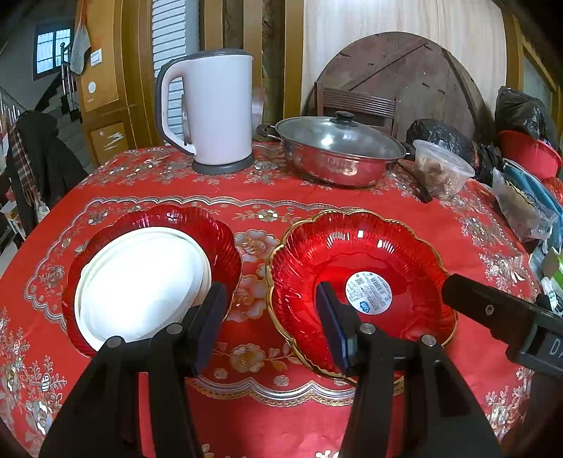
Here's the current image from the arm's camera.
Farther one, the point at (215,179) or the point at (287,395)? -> The point at (215,179)
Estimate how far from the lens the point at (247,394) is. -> 5.5 in
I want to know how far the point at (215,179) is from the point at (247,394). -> 14.0 in
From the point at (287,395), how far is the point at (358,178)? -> 13.1 in
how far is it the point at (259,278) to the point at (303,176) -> 9.7 in
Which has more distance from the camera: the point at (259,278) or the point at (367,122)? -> The point at (367,122)
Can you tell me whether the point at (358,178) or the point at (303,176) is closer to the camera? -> The point at (358,178)
